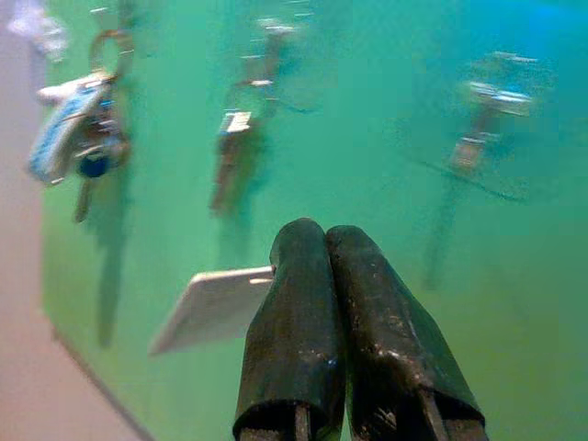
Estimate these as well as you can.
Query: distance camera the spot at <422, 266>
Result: 140 millimetres
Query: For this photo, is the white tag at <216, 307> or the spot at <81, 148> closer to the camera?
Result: the white tag at <216, 307>
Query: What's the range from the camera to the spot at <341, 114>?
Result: 153 millimetres
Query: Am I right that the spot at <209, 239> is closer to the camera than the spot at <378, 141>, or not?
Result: nope
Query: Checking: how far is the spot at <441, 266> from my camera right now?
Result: 136 millimetres
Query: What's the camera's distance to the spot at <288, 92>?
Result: 163 millimetres
